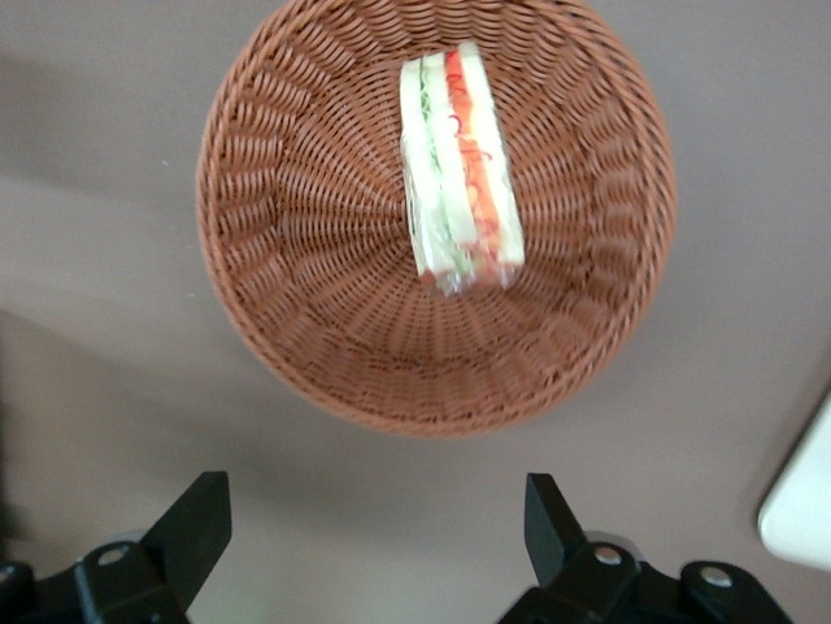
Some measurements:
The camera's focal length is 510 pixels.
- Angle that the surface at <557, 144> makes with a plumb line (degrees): 83
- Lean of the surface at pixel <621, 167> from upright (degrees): 27
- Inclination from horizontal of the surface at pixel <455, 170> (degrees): 37
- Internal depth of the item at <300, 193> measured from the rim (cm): 4.4
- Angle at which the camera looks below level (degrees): 71
